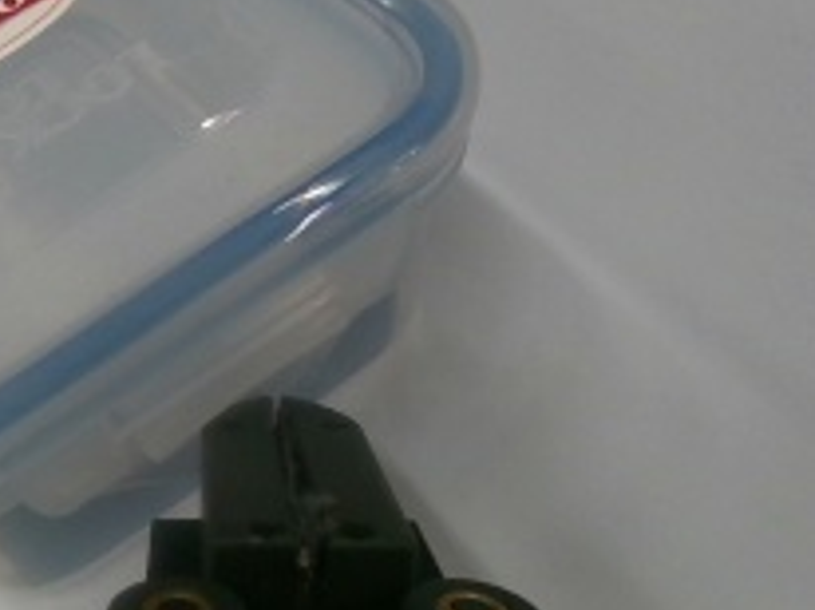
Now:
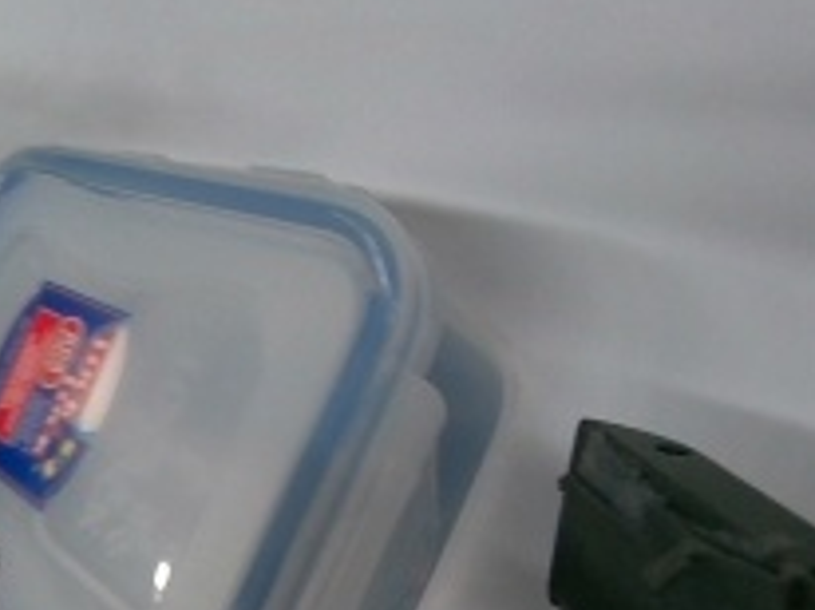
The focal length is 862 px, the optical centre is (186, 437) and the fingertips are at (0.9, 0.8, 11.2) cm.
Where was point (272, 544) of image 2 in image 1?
[151, 297]
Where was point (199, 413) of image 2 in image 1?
[133, 115]
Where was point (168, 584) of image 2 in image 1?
out of view
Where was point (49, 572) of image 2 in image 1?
out of view
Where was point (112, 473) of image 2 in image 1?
out of view
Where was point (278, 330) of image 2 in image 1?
[279, 83]
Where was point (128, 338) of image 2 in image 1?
out of view
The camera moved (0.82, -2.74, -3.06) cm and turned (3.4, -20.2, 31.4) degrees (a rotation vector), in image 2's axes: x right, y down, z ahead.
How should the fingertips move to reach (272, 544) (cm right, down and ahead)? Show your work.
Match in image 1: (151, 297)
Lens distortion: small
Corrected for the turn = (151, 297) rotated by (-3.4, 20.2, -31.4) degrees = (389, 300)
Parallax in y = 300 − 544 = -244 px
Pixels from centre = 300 − 437 = -137 px
Depth = (focal length × move down − pixels from centre × move ahead) ÷ parallax = (862 × (-2.74) − (-137) × (-3.06)) ÷ (-244) = (-2361.88 − 419.22) ÷ (-244) = -2781.1 ÷ (-244) = 11.4 cm
Right of the camera = (x − centre x) × depth ÷ focal length = (272 − 186) × 11.4 ÷ 862 = 1.1 cm
Down from the camera = (y − centre y) × depth ÷ focal length = (544 − 437) × 11.4 ÷ 862 = 1.4 cm
Offset = (right, down, depth) − fingertips = (1.1, 1.4, 11.4) − (0.9, 0.8, 11.2) = (0.2, 0.6, 0.2) cm
Would closing now pinch that exact spot? yes
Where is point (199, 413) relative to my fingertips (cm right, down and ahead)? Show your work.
Match in image 1: (133, 115)
Lens distortion: small
Corrected for the turn = (133, 115) rotated by (-3.4, 20.2, -31.4) degrees = (278, 161)
Parallax in y = 161 − 413 = -252 px
Pixels from centre = 161 − 437 = -276 px
Depth = (focal length × move down − pixels from centre × move ahead) ÷ parallax = (862 × (-2.74) − (-276) × (-3.06)) ÷ (-252) = (-2361.88 − 844.56) ÷ (-252) = -3206.44 ÷ (-252) = 12.7 cm
Right of the camera = (x − centre x) × depth ÷ focal length = (199 − 186) × 12.7 ÷ 862 = 0.2 cm
Down from the camera = (y − centre y) × depth ÷ focal length = (413 − 437) × 12.7 ÷ 862 = -0.4 cm
Offset = (right, down, depth) − fingertips = (0.2, -0.4, 12.7) − (0.9, 0.8, 11.2) = (-0.7, -1.2, 1.5) cm
Would closing now pinch that exact spot? no
